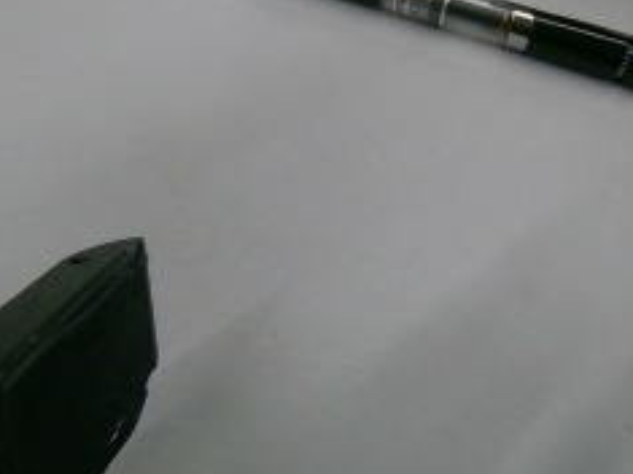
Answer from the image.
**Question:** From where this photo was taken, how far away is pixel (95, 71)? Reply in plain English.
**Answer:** It's 161 mm away.

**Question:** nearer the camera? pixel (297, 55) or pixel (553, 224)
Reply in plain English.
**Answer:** Pixel (553, 224), it seems.

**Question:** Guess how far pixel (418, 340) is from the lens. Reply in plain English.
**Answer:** Maybe 122 mm.

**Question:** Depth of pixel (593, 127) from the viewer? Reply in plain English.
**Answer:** It's 148 mm away.

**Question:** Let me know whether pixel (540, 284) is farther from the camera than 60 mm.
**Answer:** Yes

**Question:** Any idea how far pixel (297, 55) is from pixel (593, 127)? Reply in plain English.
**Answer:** About 82 mm, straight-line.

